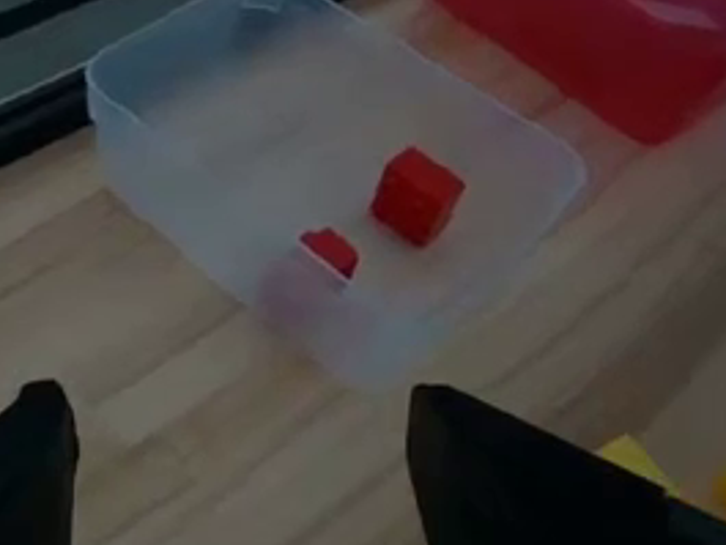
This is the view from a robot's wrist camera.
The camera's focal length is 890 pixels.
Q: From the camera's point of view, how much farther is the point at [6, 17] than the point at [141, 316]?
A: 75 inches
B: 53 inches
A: B
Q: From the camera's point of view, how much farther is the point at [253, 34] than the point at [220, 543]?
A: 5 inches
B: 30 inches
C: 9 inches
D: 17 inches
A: A
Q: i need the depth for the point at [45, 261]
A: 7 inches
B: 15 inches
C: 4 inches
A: B
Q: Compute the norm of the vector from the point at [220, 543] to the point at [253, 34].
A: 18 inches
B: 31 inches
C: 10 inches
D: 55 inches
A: C
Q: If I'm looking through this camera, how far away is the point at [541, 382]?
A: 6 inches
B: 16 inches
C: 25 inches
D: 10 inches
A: B
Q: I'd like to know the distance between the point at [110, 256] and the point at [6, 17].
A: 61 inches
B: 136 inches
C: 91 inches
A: A
